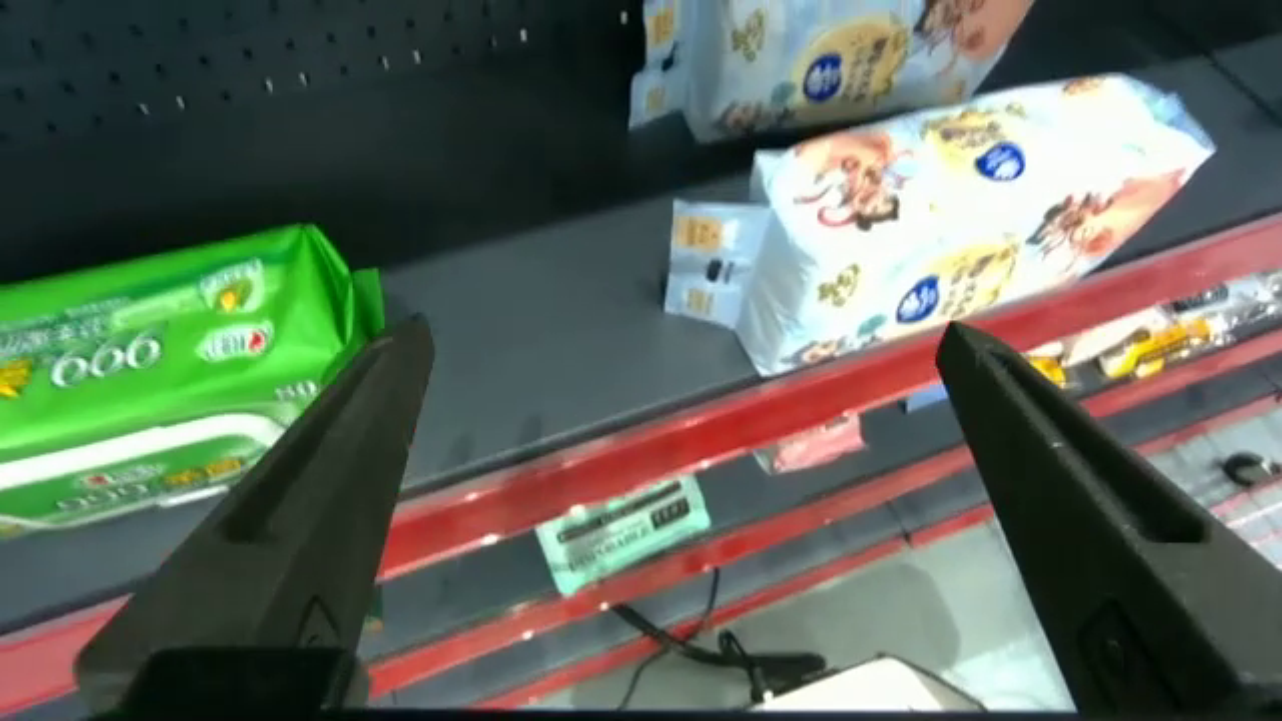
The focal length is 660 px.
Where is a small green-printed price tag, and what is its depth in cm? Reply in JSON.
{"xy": [611, 533], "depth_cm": 69.7}
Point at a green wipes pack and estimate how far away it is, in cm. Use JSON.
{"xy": [171, 351], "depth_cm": 24.5}
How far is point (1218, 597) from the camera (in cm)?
7.2
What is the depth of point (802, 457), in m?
0.77
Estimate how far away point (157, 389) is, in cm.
23.9
